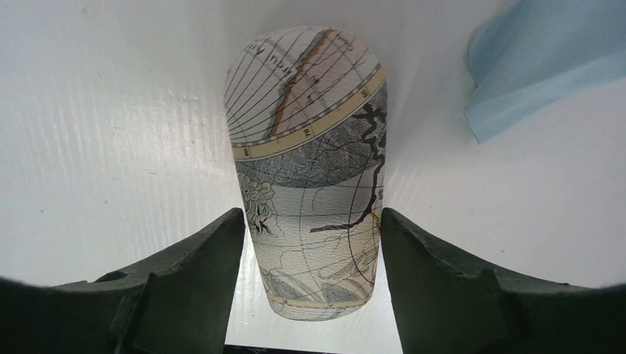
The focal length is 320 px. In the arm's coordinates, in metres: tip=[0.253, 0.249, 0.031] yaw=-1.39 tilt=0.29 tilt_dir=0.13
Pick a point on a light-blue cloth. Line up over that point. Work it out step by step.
Light-blue cloth: pixel (542, 60)
Where the gripper would land: (311, 213)
Error right in the image ≈ 0.086 m
Error up in the image ≈ 0.069 m
Image right, in the arm's axes = (cos(yaw), sin(yaw)) = (cos(-1.39), sin(-1.39)) = (0.180, -0.984)
Image up, in the arm's axes = (-sin(yaw), cos(yaw)) = (0.984, 0.180)
Move = error right × image right + error up × image up = 0.086 × (0.180, -0.984) + 0.069 × (0.984, 0.180) = (0.083, -0.072) m
Target = tip + move = (0.253, 0.249) + (0.083, -0.072) = (0.336, 0.177) m
Distance to move = √(0.083² + (-0.072)²) = 0.110 m
Already lined up (within 0.02 m)? 0.110 ≥ 0.02, so no
